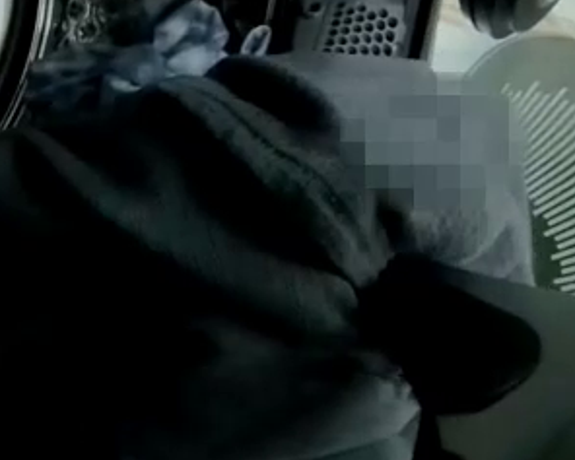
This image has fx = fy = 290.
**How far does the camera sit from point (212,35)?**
Close to 0.158 metres.

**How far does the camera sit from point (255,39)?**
Close to 0.138 metres.

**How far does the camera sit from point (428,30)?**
Close to 0.123 metres.

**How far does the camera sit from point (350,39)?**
Close to 0.122 metres.

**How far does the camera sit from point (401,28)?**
Close to 0.122 metres.

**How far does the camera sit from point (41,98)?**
Close to 0.156 metres.

